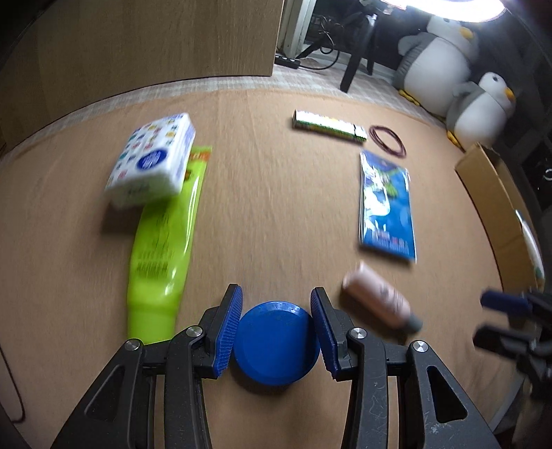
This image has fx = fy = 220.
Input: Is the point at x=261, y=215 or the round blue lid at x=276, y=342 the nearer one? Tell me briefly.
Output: The round blue lid at x=276, y=342 is closest.
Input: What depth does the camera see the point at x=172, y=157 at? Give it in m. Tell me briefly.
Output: Looks like 0.118 meters.
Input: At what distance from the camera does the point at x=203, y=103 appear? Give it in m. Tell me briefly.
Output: Looks like 0.207 meters.
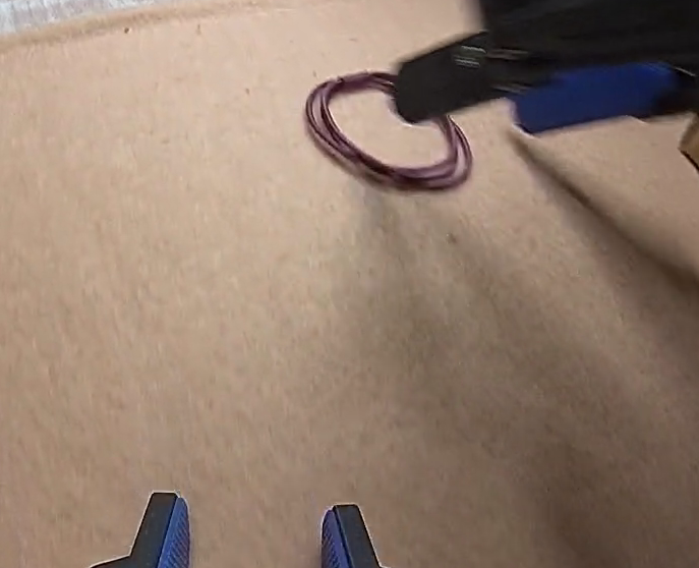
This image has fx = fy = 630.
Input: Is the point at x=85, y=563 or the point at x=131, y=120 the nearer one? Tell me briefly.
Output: The point at x=85, y=563 is closest.
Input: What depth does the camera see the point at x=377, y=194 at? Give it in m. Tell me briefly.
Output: Looks like 0.186 meters.
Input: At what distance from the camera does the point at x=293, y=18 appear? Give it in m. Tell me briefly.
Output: Looks like 0.230 meters.
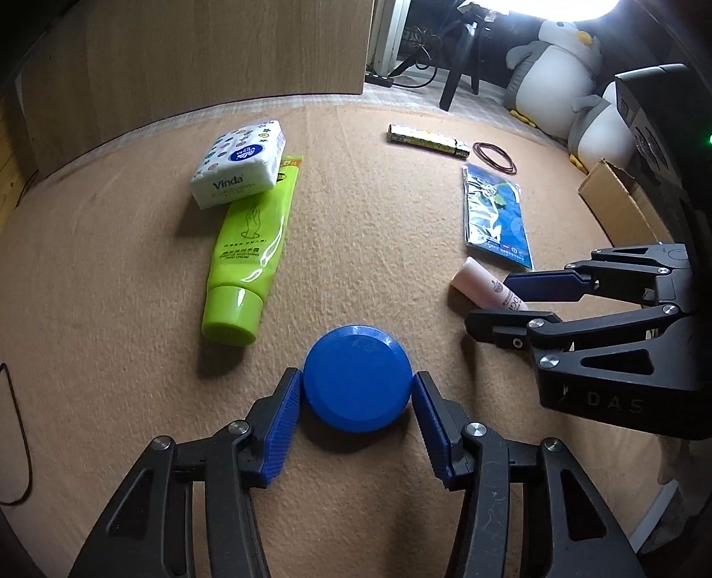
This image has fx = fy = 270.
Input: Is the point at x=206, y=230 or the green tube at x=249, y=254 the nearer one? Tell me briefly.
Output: The green tube at x=249, y=254 is closest.
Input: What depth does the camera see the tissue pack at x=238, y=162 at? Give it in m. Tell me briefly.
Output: Looks like 0.135 meters.
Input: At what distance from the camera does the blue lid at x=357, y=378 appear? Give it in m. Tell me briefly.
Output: Looks like 0.116 meters.
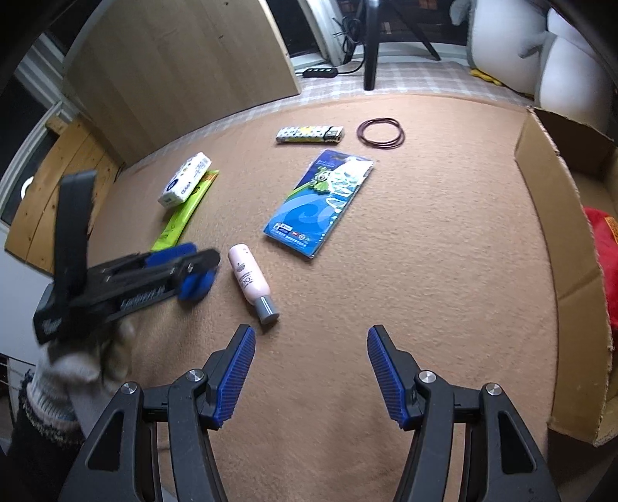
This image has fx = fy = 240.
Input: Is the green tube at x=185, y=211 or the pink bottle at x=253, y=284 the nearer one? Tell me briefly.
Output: The pink bottle is closest.
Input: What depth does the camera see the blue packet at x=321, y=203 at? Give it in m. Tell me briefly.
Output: Looks like 0.203 meters.
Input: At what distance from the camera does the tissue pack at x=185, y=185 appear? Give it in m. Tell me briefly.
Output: Looks like 0.258 meters.
